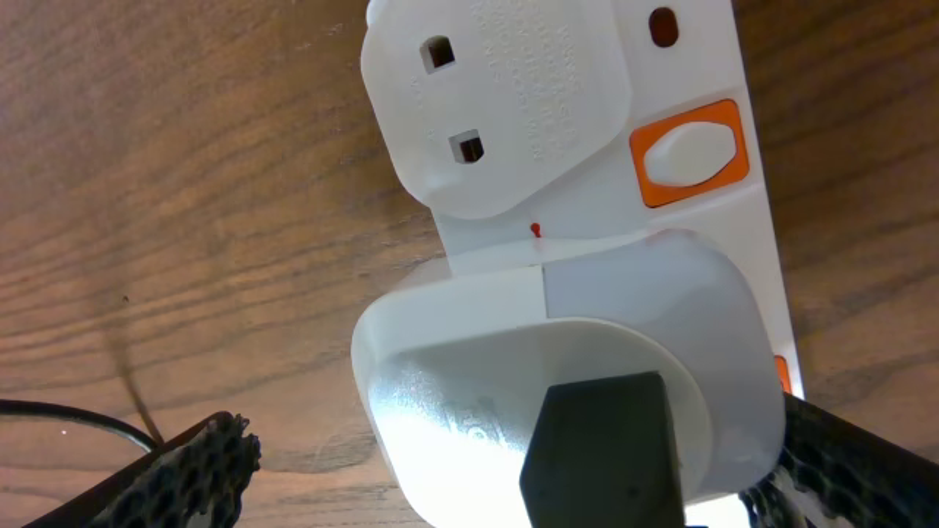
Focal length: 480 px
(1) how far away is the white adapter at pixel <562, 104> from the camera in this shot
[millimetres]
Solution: 88 millimetres
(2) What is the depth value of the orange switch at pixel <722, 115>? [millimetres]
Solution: 89 millimetres
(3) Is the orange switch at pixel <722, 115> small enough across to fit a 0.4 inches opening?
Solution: no
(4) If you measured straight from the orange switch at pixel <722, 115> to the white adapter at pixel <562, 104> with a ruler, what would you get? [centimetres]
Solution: 3.0 centimetres
